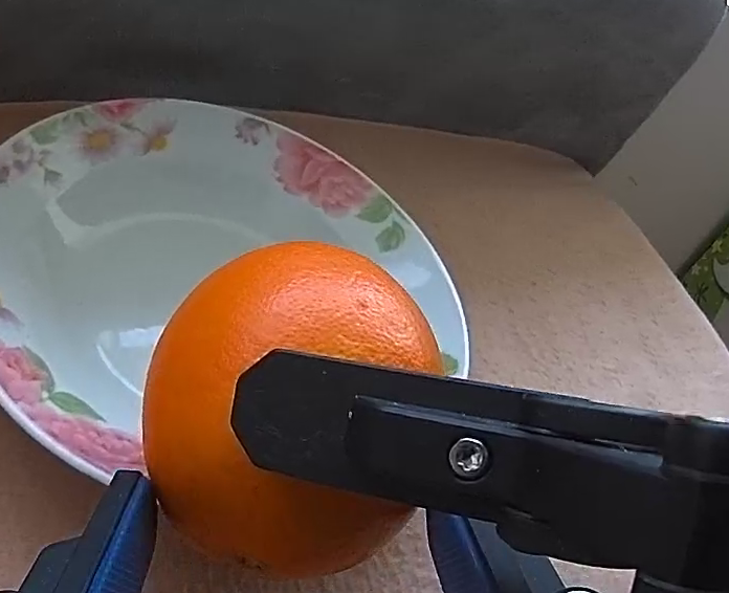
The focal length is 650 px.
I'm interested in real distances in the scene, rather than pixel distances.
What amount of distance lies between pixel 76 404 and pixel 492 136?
323 millimetres

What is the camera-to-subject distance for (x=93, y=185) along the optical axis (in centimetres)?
21.9

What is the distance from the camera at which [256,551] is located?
0.349 ft

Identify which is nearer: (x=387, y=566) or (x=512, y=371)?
(x=387, y=566)

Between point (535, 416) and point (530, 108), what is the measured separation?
1.159ft

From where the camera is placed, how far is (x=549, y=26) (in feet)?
1.109

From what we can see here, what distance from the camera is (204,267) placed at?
23.2 centimetres

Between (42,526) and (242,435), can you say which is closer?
(242,435)

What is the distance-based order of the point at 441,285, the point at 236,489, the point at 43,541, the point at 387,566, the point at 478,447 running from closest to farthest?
1. the point at 478,447
2. the point at 236,489
3. the point at 43,541
4. the point at 387,566
5. the point at 441,285

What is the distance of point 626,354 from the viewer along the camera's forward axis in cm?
33.0

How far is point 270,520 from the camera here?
0.103 m

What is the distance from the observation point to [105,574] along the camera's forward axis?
8.3 centimetres

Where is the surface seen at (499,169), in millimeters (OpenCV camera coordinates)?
(84, -79, 389)

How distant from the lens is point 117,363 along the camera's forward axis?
0.188 meters

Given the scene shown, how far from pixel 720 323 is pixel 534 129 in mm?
474

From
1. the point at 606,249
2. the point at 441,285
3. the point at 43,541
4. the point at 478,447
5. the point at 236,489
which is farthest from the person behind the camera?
the point at 606,249

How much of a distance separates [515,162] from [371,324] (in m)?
0.316

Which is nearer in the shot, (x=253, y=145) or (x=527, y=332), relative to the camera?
(x=253, y=145)

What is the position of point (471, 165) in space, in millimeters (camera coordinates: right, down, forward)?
(65, -78, 375)

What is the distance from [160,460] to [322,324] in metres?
0.039

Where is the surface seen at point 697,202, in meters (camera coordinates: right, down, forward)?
(0.374, -0.106, 0.648)

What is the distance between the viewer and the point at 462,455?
80 mm

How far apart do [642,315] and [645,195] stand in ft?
0.868
